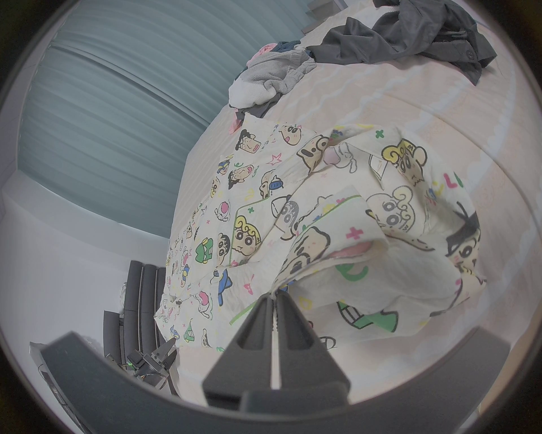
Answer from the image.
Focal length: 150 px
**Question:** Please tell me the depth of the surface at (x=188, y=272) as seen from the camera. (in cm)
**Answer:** ~28.8 cm

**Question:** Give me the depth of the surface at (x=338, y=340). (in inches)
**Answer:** ~3.3 in

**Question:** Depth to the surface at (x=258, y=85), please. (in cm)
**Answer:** ~28.2 cm

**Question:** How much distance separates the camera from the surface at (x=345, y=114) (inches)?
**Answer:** ~6.3 in

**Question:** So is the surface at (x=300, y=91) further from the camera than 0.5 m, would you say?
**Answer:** no

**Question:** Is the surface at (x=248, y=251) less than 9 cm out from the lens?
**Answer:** no

